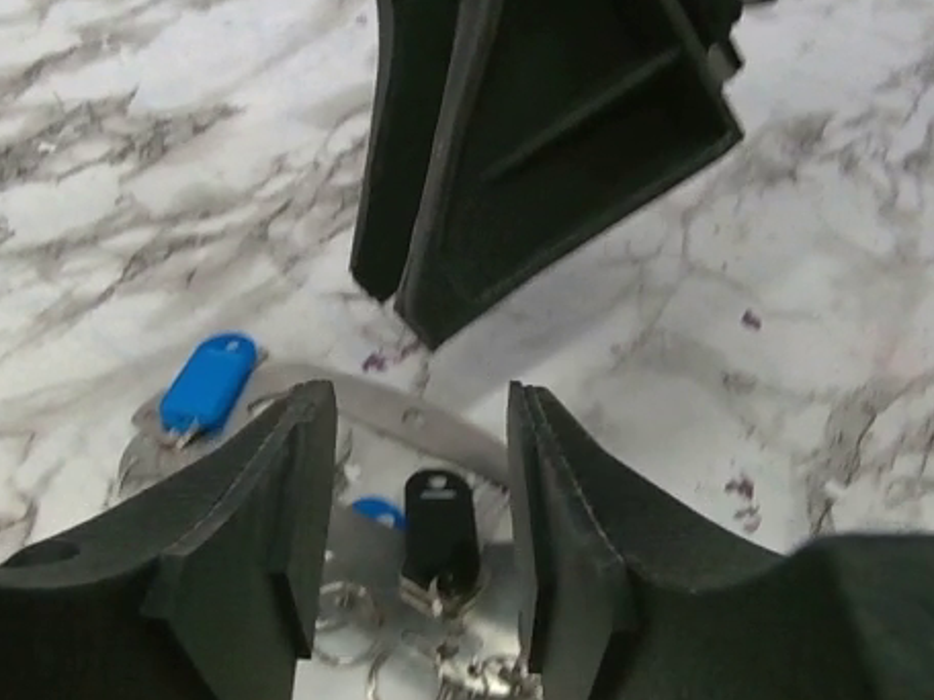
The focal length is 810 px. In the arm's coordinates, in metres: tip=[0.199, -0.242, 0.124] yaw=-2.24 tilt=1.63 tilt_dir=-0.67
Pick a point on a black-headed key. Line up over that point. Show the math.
Black-headed key: at (435, 522)
Where the gripper would land: (408, 625)
Offset right in the image ≈ 0.007 m
Offset up in the image ≈ 0.030 m
Image right, in the arm's axes = (cos(yaw), sin(yaw)) = (cos(-2.24), sin(-2.24)) = (-0.620, -0.784)
Image up, in the arm's axes = (-sin(yaw), cos(yaw)) = (0.784, -0.620)
Move = offset right × image right + offset up × image up = 0.007 × (-0.620, -0.784) + 0.030 × (0.784, -0.620) = (0.019, -0.024) m
New position = tip + move = (0.199, -0.242) + (0.019, -0.024) = (0.218, -0.266) m
Distance to move = √(0.019² + (-0.024)²) = 0.031 m
Lined up to begin with (within 0.02 m)? 0.031 ≥ 0.02, so no
